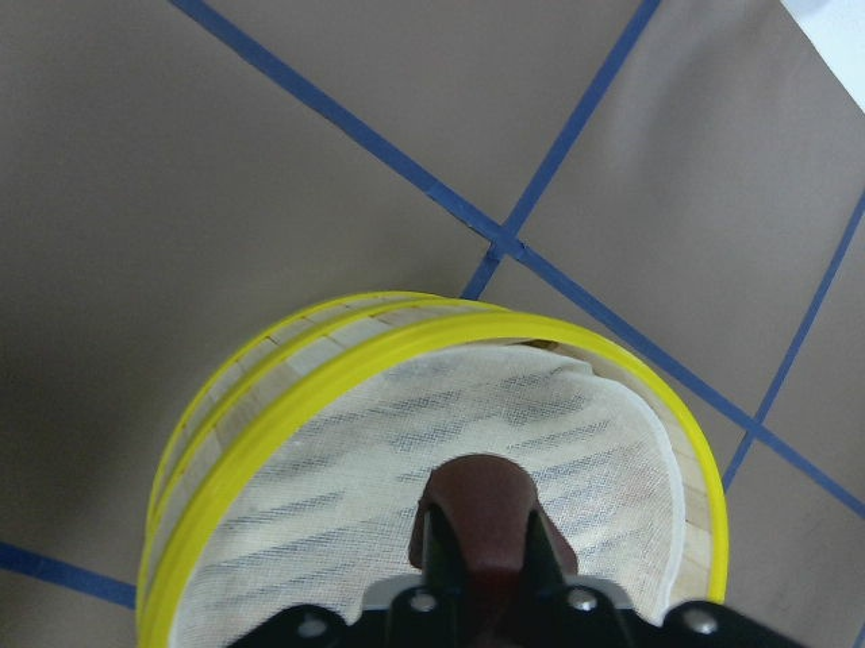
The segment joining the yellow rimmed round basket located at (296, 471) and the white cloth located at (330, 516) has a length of 22mm.
